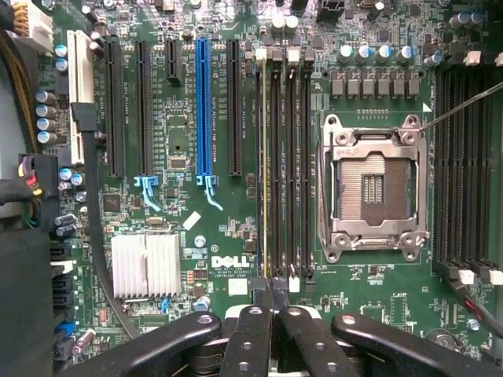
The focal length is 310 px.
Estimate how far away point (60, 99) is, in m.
0.213
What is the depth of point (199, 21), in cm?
21.2
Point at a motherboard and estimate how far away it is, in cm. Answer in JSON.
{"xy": [196, 103], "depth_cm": 20.8}
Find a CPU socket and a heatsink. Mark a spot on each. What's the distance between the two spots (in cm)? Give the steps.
CPU socket: pixel (376, 189), depth ≈ 21.5 cm
Heatsink: pixel (145, 265), depth ≈ 21.2 cm
Offset across the image ≈ 16.8 cm
Depth offset = 21.5 - 21.2 = 0.3 cm
Total distance = sqrt(offset across the image^2 + depth offset^2) = sqrt(16.8^2 + 0.3^2) = 16.8 cm
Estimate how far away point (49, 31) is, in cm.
20.4
